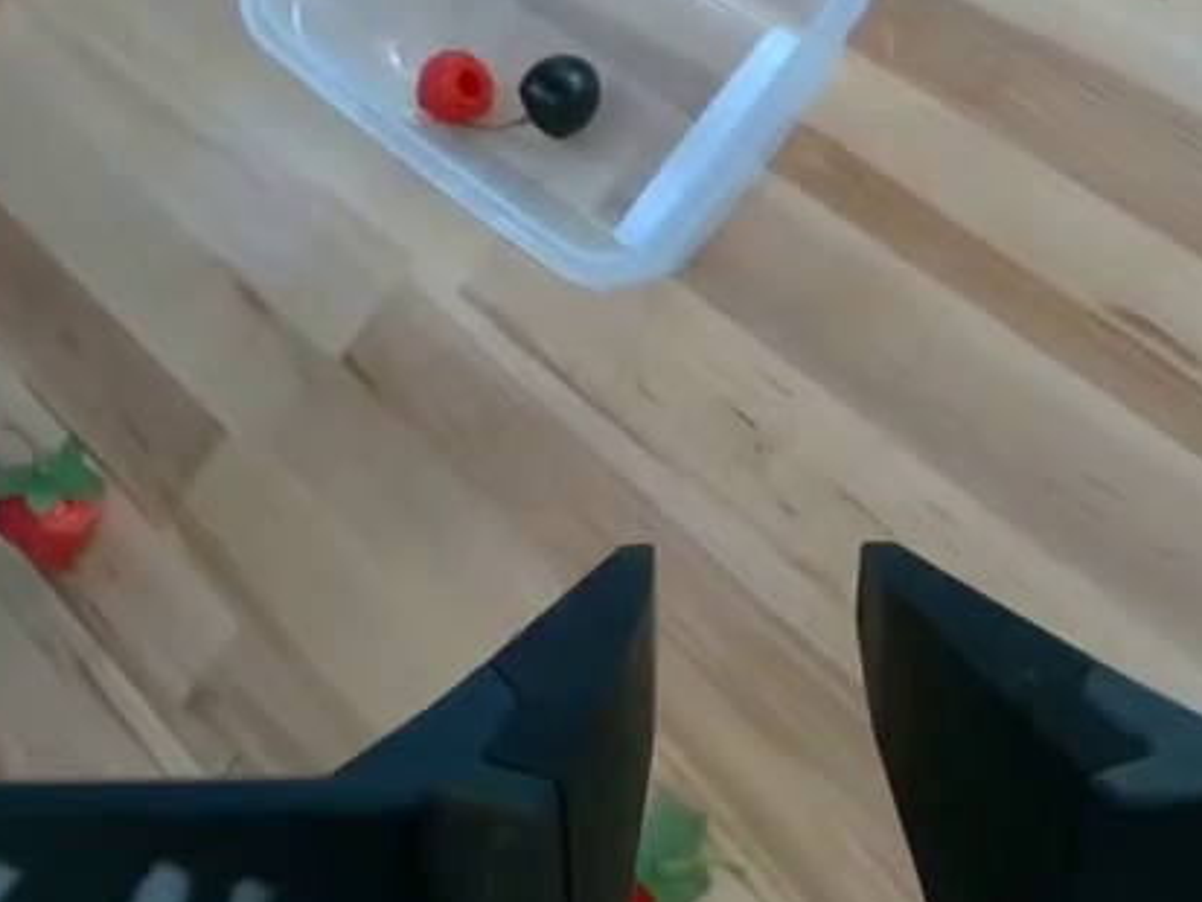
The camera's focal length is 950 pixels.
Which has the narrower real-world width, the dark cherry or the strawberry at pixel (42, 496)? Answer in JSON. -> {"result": "dark cherry"}
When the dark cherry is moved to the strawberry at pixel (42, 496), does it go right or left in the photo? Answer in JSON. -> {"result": "left"}
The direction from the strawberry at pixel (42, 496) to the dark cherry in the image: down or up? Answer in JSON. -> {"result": "up"}
